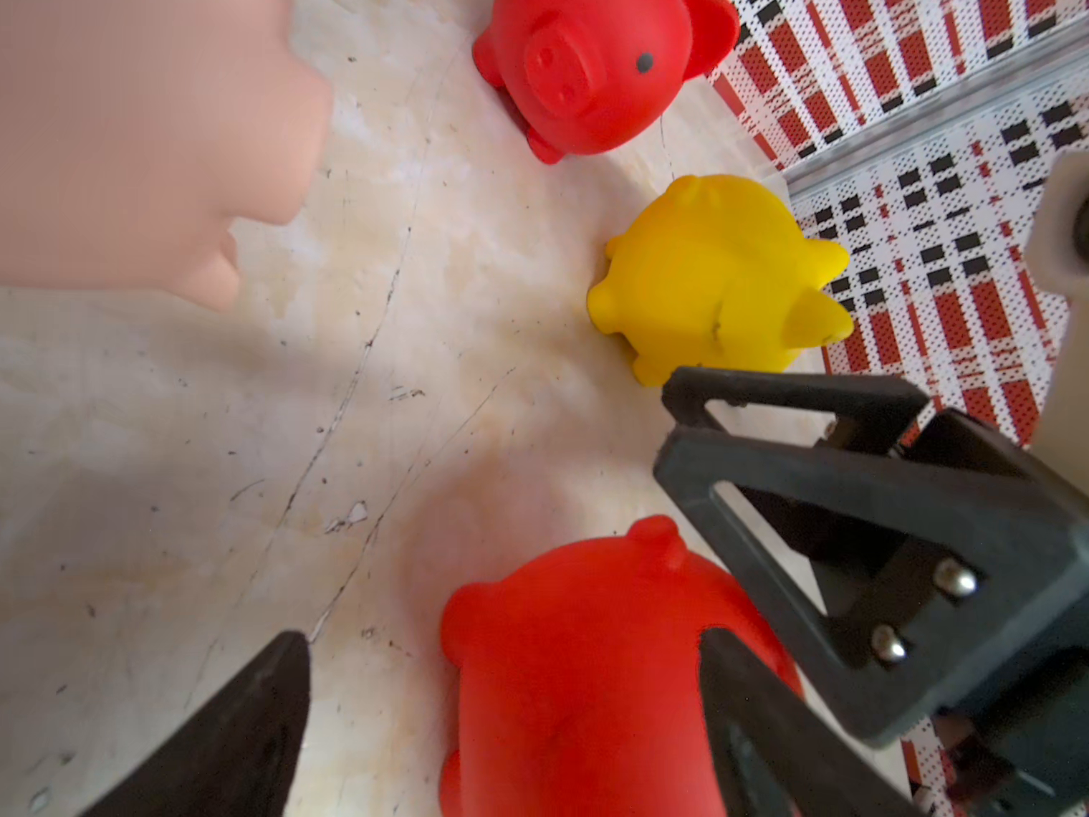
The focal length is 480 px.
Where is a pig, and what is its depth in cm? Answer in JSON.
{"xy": [602, 33], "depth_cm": 20.7}
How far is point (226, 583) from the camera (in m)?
0.13
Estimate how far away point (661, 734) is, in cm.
10.6
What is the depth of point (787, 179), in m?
0.76
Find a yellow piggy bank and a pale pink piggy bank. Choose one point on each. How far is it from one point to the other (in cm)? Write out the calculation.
Yellow piggy bank: pixel (711, 295), depth: about 23.5 cm
Pale pink piggy bank: pixel (57, 113), depth: about 6.5 cm
Offset in the image plane: about 16.2 cm
Depth offset = 23.5 - 6.5 = 17.0 cm
Total distance = sqrt(offset in the image plane^2 + depth offset^2) = sqrt(16.2^2 + 17.0^2) = 23.5 cm
